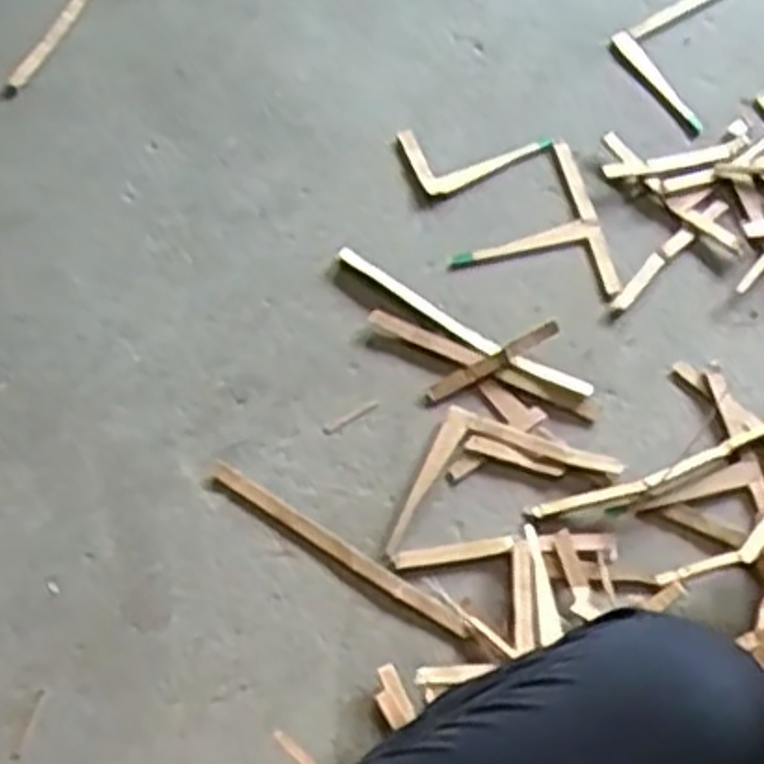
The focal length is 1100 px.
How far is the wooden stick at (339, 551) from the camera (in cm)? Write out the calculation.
Edges: (210, 469), (469, 637)
Actual size: about 24.8 cm
Size in the image = sqrt((469 - 210)^2 + (637 - 469)^2) = 309 px
Depth = focal length * actual size / size in the image = 1100 * 24.8 / 309 = 88.3 cm
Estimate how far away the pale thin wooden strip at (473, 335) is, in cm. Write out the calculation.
Edges: (335, 255), (586, 398)
Actual size: about 25.2 cm
Size in the image = sqrt((586 - 335)^2 + (398 - 255)^2) = 289 px
Depth = focal length * actual size / size in the image = 1100 * 25.2 / 289 = 95.9 cm
